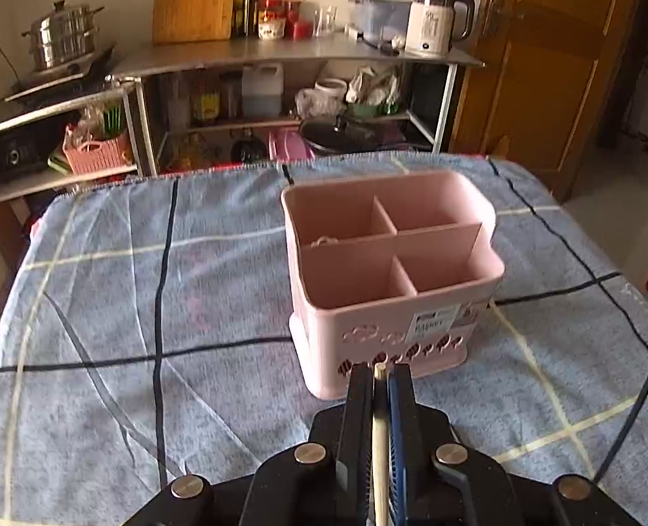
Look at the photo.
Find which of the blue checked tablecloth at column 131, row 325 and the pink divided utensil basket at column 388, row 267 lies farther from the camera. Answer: The blue checked tablecloth
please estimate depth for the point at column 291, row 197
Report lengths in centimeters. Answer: 27.9 cm
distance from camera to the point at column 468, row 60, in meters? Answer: 1.135 m
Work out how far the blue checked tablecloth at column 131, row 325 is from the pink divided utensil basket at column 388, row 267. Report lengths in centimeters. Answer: 25.2 cm
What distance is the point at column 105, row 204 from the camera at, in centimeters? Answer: 48.7 cm
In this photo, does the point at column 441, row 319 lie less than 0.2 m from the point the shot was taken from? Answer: No
